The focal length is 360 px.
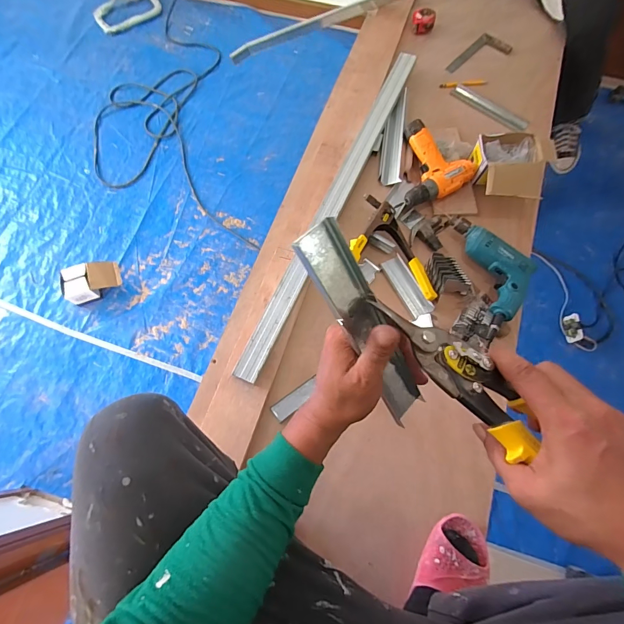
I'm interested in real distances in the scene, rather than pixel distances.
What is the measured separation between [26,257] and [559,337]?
2.383 m

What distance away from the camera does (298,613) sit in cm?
34.4

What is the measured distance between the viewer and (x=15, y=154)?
1.804 meters

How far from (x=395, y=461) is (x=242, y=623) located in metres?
0.456

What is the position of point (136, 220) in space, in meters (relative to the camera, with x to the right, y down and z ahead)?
(-0.838, -0.439, 1.707)

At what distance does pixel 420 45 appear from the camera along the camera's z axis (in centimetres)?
107.9

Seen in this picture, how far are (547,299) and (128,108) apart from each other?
228.3 centimetres

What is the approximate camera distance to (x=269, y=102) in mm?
1952

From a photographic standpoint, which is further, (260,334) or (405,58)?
(405,58)

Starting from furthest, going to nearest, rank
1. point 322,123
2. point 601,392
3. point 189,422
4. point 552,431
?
point 601,392
point 322,123
point 189,422
point 552,431

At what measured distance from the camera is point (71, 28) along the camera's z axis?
2.051 meters

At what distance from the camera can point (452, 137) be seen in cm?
94.4

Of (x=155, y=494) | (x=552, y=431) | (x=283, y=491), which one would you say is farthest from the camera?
(x=155, y=494)

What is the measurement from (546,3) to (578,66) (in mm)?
217

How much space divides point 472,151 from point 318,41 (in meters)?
1.622

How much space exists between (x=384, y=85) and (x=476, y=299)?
65.7cm

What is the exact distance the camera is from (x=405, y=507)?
670mm

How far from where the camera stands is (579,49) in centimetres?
110.2

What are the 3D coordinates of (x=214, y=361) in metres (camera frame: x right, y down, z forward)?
(-0.204, 0.103, 0.746)

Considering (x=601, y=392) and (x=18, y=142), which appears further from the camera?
(x=18, y=142)

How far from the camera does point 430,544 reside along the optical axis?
62.0 centimetres

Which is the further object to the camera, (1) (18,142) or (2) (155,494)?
(1) (18,142)

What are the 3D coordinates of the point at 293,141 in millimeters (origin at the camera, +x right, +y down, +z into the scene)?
(-94, -891, 1865)
